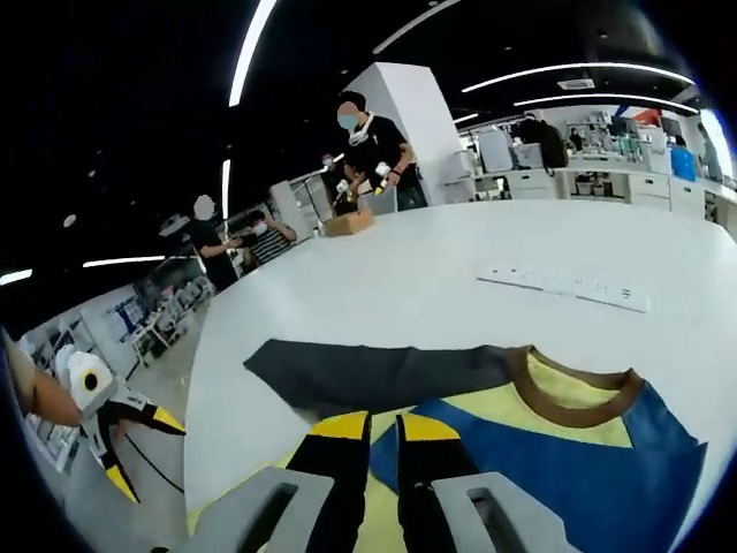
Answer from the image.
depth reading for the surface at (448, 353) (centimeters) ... 27.1
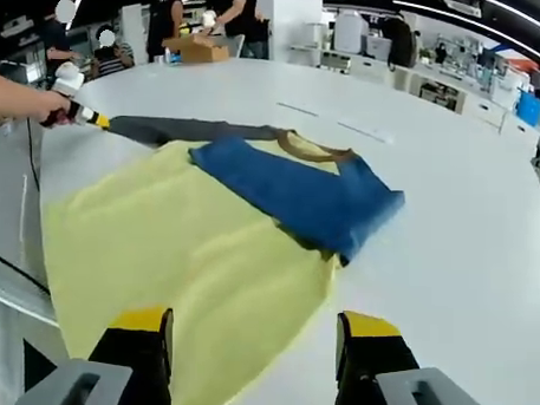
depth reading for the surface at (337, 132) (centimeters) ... 47.2
